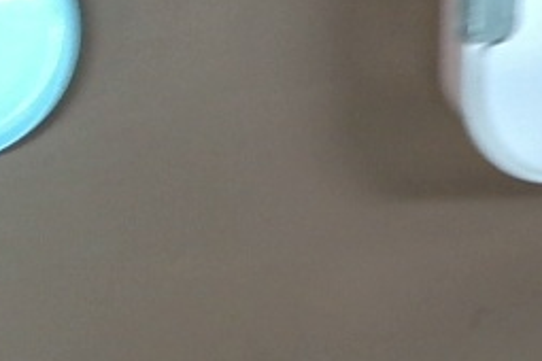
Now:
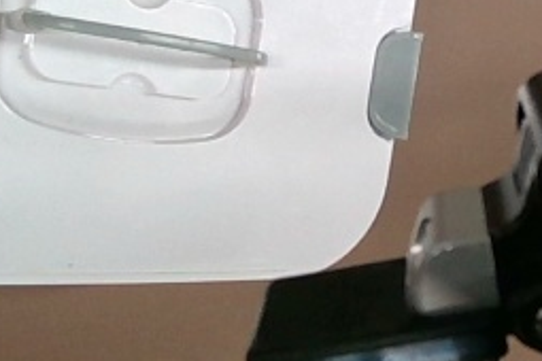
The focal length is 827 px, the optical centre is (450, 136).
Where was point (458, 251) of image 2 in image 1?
moved
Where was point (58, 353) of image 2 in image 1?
out of view
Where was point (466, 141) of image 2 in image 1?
out of view
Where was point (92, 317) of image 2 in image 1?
out of view
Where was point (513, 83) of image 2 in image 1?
out of view
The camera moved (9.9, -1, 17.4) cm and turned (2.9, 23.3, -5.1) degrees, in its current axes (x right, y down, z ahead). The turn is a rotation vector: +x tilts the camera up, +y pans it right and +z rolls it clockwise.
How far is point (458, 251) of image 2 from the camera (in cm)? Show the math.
In image 1: it moved, so can't triangulate
Depth by eye ≈ 11.6 cm
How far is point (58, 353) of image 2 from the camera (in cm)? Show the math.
In image 1: out of view, so can't triangulate
Depth by eye ≈ 54.0 cm
